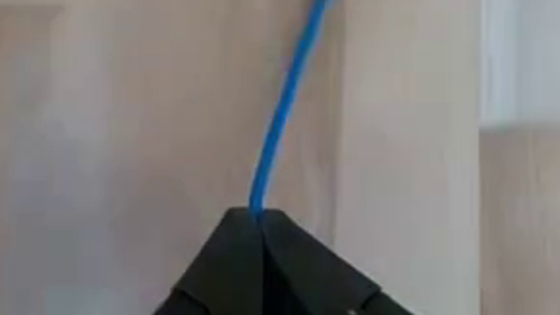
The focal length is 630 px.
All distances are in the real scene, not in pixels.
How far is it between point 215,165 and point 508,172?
76mm

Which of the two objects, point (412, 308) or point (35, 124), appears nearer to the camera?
point (35, 124)

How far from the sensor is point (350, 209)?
136 mm

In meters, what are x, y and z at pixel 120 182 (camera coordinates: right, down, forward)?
(-0.029, 0.005, 0.112)

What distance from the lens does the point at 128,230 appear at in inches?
4.46

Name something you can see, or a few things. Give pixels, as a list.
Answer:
- thin blue cord (319,6)

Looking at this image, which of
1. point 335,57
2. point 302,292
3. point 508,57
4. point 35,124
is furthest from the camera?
point 508,57

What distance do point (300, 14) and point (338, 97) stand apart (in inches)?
0.75

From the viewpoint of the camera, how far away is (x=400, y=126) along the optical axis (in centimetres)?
14.1

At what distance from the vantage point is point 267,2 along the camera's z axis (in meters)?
0.123

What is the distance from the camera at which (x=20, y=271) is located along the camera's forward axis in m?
0.105

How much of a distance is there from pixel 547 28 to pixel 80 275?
123mm

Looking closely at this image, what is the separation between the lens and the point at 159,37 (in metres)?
0.113

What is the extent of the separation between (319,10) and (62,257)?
7.0 centimetres

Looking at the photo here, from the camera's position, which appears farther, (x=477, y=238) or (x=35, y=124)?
(x=477, y=238)

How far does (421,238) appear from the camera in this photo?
0.478 ft

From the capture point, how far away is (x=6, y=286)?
0.342ft

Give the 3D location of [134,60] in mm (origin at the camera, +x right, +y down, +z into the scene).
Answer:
(-27, -18, 111)
